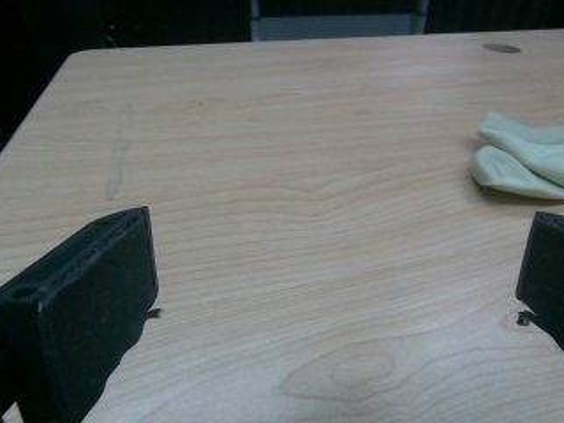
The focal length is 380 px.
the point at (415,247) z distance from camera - 19.7 cm
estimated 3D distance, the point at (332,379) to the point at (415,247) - 8.8 cm
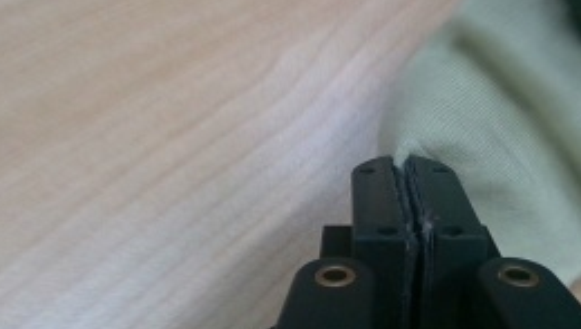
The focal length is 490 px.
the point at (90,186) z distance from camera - 14.6 cm
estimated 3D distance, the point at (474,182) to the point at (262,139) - 7.0 cm
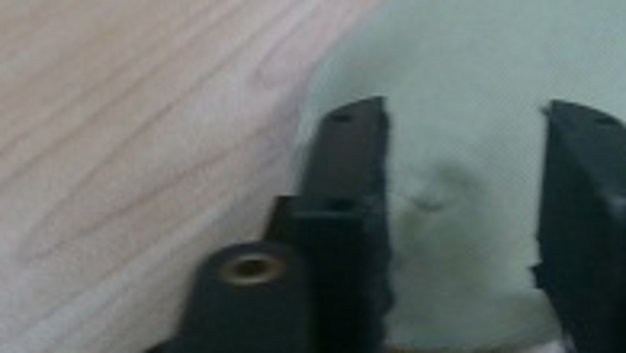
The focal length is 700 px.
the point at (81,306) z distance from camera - 11.5 cm
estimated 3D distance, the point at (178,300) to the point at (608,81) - 9.4 cm
